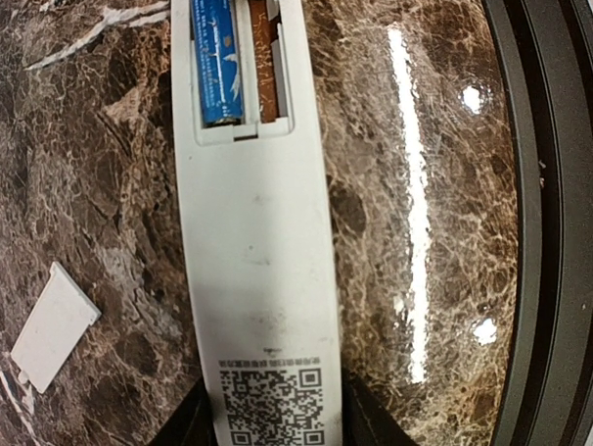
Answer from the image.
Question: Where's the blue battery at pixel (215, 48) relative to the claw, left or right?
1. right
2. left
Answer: 2

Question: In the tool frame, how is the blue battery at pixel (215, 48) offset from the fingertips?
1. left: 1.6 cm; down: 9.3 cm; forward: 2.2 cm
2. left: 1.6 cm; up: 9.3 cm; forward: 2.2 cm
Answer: 2

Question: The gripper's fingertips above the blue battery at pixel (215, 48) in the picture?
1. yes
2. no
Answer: 2

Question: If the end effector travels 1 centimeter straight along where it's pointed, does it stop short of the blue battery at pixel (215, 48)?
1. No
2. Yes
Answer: 2

